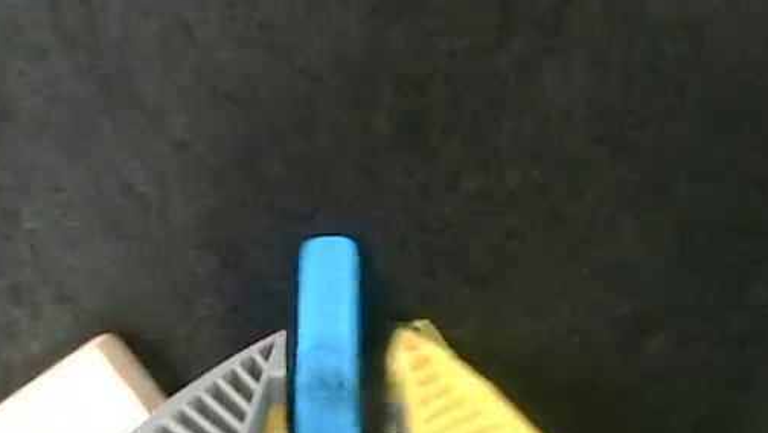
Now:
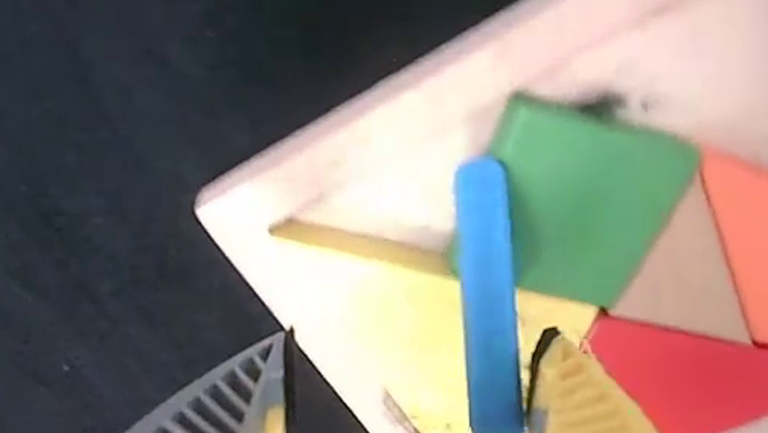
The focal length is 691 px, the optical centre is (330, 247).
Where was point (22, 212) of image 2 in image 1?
out of view
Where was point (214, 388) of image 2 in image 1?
on the gripper
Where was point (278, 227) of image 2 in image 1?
out of view
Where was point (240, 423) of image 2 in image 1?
on the gripper
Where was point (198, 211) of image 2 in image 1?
out of view
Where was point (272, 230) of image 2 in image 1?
out of view
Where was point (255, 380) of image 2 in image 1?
on the gripper
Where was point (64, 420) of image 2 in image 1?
out of view
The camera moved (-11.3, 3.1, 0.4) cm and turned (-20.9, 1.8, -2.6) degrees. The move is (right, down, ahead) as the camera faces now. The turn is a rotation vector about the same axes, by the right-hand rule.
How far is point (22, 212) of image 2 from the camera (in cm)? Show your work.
Same point in image 1: out of view, so can't triangulate
Depth by eye: about 13.3 cm
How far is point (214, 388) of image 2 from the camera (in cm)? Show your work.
Same point in image 1: it moves with the camera, so can't triangulate
Depth by eye: about 10.9 cm
